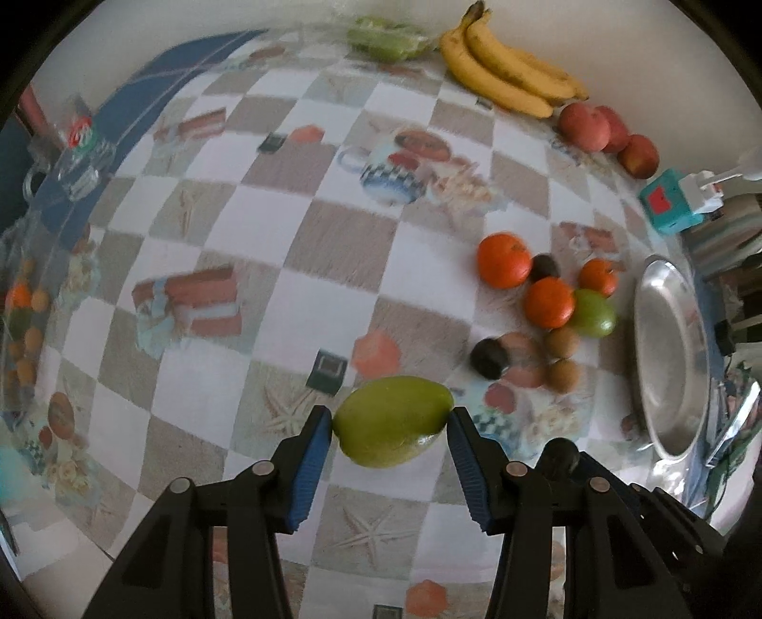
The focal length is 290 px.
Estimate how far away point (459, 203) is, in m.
0.218
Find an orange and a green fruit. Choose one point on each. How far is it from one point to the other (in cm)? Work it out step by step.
Orange: at (504, 258), depth ≈ 18.0 cm
Green fruit: at (393, 417), depth ≈ 11.5 cm
Gap across the image ≈ 11.3 cm
Depth gap = 18.0 - 11.5 = 6.5 cm
Straight-line distance = √(gap across the image² + depth gap²) = √(11.3² + 6.5²) = 13.0 cm
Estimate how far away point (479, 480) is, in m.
0.080
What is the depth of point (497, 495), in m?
0.071
